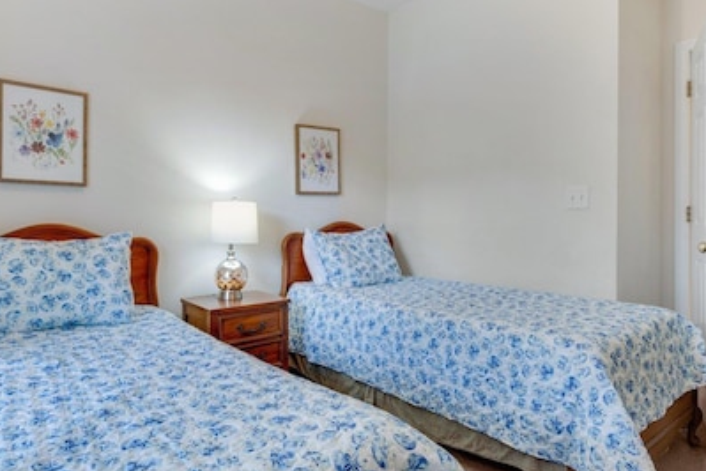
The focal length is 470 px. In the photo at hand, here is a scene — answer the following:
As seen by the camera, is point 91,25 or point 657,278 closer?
point 91,25

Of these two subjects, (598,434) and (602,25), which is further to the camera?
(602,25)

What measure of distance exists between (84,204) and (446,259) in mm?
2346

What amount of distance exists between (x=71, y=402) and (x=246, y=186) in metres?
2.01

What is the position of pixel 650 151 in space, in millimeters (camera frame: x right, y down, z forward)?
(1750, -500, 2903)

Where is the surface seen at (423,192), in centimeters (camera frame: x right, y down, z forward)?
(52, -33, 360)

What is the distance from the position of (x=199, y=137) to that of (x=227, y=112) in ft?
0.84

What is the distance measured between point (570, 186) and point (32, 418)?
2739mm

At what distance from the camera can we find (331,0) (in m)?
3.45

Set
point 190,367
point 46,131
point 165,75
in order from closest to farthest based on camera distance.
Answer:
point 190,367 → point 46,131 → point 165,75

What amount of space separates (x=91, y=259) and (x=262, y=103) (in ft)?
5.04

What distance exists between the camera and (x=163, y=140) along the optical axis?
2.63m

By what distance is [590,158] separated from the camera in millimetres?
2720

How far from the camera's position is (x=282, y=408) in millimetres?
1122

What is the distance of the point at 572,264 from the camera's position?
2.80m

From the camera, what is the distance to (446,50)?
343 cm

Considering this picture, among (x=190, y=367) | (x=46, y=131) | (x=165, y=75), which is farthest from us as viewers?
(x=165, y=75)

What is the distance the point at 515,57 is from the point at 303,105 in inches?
55.6

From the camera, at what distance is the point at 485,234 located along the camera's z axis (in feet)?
10.6

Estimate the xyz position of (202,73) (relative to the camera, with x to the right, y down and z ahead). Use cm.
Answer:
(-91, -97, 278)

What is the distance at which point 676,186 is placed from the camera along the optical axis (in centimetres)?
294

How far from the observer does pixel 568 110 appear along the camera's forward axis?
2800 millimetres
